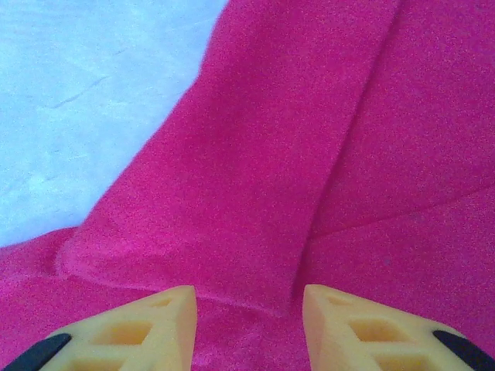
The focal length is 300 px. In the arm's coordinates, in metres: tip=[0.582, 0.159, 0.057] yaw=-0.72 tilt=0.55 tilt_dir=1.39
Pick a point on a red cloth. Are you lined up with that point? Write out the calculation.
Red cloth: at (323, 154)
Where the gripper would land: (269, 276)
Gap right in the picture ≈ 0.021 m
Gap up in the picture ≈ 0.047 m
Picture right, in the arm's axes = (cos(yaw), sin(yaw)) = (cos(-0.72), sin(-0.72)) = (0.752, -0.659)
Picture up, in the arm's axes = (-sin(yaw), cos(yaw)) = (0.659, 0.752)
Move = gap right × picture right + gap up × picture up = 0.021 × (0.752, -0.659) + 0.047 × (0.659, 0.752) = (0.047, 0.022) m
New position = tip + move = (0.582, 0.159) + (0.047, 0.022) = (0.629, 0.181) m
Length of the move = √(0.047² + 0.022²) = 0.052 m
Lined up (within 0.02 m)? 0.052 ≥ 0.02, so no
